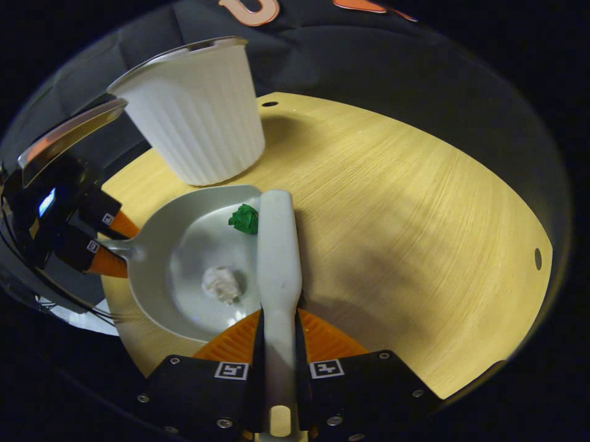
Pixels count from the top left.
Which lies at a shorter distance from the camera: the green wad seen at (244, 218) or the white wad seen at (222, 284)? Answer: The white wad
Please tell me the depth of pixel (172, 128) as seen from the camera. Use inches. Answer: 7.1 inches
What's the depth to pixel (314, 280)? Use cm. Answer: 18.4 centimeters
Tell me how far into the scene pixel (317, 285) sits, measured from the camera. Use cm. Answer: 18.1 centimeters
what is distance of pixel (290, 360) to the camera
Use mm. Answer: 87 millimeters
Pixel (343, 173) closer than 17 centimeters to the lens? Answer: No
